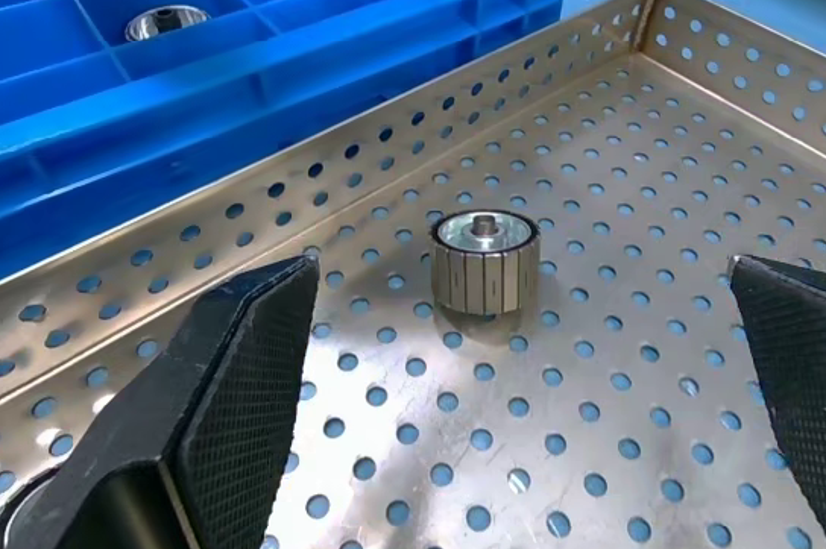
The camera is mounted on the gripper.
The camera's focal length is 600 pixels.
- the metal roller at (483, 249) est. width: 3.1 centimeters
- estimated depth of the metal roller at (483, 249): 18.1 centimeters
